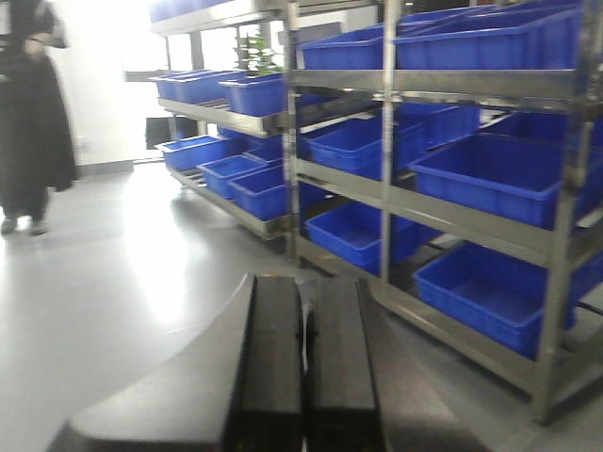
In this image, the depth of the surface at x=389, y=433 is roughly 0.06m.
In this image, the depth of the surface at x=253, y=242 is roughly 2.65m.
In this image, the depth of the surface at x=30, y=280 is roughly 2.21m.
In this image, the depth of the surface at x=565, y=414 is roughly 1.36m.
In this image, the depth of the surface at x=235, y=121 is roughly 2.48m.
In this image, the depth of the surface at x=184, y=225 is roughly 2.95m.
Relative to the camera, the surface at x=192, y=407 sits at a depth of 0.07m.
The real-world distance between the surface at x=235, y=121 and the surface at x=30, y=280 is approximately 1.25m.
